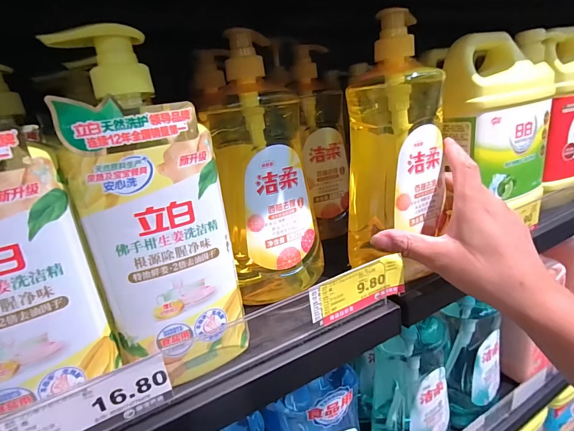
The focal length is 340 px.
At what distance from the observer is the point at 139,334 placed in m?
0.232

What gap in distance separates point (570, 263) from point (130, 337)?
63.5cm

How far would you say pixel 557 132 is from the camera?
0.425m

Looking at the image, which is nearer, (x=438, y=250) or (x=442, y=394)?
(x=438, y=250)

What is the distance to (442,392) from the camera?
44.5cm

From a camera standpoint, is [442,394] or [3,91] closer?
[3,91]

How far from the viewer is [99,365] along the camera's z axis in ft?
0.729

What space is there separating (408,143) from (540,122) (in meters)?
0.200

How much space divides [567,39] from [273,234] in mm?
427

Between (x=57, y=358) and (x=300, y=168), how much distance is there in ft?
0.784

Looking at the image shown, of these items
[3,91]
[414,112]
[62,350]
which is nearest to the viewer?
[62,350]

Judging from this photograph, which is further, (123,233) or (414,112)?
(414,112)

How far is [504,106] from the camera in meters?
0.366

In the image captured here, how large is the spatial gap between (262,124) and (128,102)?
0.132 m

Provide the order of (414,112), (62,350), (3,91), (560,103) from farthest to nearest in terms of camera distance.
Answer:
(560,103) > (414,112) > (3,91) > (62,350)

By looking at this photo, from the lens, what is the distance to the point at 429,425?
441 mm

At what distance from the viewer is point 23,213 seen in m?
0.181

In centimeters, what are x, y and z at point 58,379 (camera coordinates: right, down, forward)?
(-14.2, 10.2, 20.7)

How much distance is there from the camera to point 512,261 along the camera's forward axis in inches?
10.71

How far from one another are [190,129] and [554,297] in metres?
0.291

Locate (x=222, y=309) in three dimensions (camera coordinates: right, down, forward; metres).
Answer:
(-0.050, 0.071, 0.257)

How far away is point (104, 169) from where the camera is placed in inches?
7.77

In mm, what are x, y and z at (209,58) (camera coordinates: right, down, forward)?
(-86, -173, 375)
